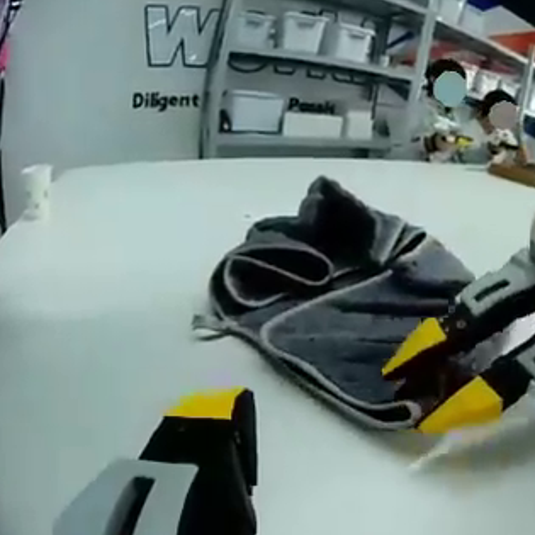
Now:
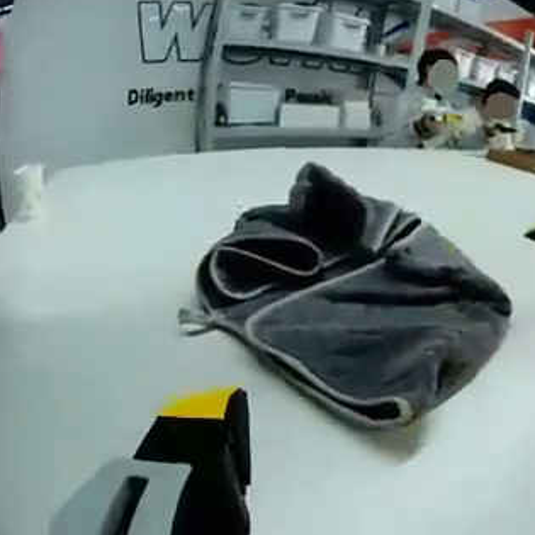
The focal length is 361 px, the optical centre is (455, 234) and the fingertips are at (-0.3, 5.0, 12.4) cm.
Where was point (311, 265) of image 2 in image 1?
[322, 276]
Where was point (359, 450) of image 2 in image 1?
[368, 452]
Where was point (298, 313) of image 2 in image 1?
[310, 322]
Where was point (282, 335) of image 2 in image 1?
[297, 343]
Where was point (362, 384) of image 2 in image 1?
[373, 390]
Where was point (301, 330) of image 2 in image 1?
[315, 338]
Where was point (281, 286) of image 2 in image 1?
[292, 295]
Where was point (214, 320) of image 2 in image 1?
[228, 326]
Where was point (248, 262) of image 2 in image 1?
[261, 271]
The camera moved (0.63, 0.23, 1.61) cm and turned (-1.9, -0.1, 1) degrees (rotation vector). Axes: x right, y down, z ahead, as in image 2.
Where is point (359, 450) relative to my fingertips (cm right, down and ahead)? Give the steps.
Match in image 1: (368, 452)
Lens distortion: too large to triangulate
Estimated depth ≈ 17.7 cm
Right of the camera ≈ -5.6 cm
Down from the camera ≈ 12.5 cm
From the fingertips = (right, down, depth) − fingertips = (-5.6, 12.5, 17.7) − (-0.3, 5.0, 12.4) = (-5.3, 7.5, 5.3) cm
Between the fingers? no
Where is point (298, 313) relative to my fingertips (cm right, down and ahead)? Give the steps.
Match in image 1: (310, 322)
Lens distortion: too large to triangulate
Estimated depth ≈ 26.4 cm
Right of the camera ≈ -12.6 cm
Down from the camera ≈ 6.3 cm
From the fingertips = (right, down, depth) − fingertips = (-12.6, 6.3, 26.4) − (-0.3, 5.0, 12.4) = (-12.3, 1.3, 14.0) cm
Between the fingers? no
